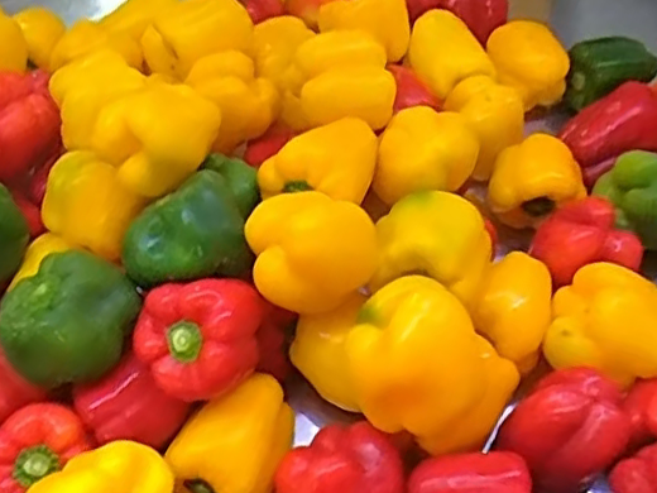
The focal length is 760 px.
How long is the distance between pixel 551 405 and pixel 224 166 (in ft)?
1.032

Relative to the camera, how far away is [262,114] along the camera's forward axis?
0.679 metres

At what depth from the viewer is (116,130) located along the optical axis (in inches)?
21.25

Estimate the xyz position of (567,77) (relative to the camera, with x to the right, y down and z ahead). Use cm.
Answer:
(24.2, -17.1, 77.9)

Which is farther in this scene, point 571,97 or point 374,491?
point 571,97

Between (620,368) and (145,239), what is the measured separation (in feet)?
1.160

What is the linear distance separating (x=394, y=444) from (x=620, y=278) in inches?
8.20

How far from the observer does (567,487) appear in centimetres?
54.6

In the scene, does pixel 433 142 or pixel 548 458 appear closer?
pixel 548 458

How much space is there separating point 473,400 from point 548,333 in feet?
0.341

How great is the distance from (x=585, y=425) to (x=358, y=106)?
12.08 inches

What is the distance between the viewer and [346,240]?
51.1cm

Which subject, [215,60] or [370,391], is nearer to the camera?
[370,391]

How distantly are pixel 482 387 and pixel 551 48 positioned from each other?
397mm

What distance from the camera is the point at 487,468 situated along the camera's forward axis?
0.507 metres

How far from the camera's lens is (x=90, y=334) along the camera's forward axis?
1.638 ft

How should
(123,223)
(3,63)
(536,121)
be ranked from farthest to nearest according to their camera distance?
(536,121) → (3,63) → (123,223)

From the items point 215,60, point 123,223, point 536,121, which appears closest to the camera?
point 123,223

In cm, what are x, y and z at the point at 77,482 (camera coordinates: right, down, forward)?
(-14.5, 13.6, 43.8)

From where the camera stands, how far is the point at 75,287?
0.496 meters

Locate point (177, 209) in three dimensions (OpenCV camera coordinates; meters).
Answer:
(-0.103, -0.025, 0.519)

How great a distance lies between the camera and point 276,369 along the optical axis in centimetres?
60.2

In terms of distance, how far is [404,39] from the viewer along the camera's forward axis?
790mm
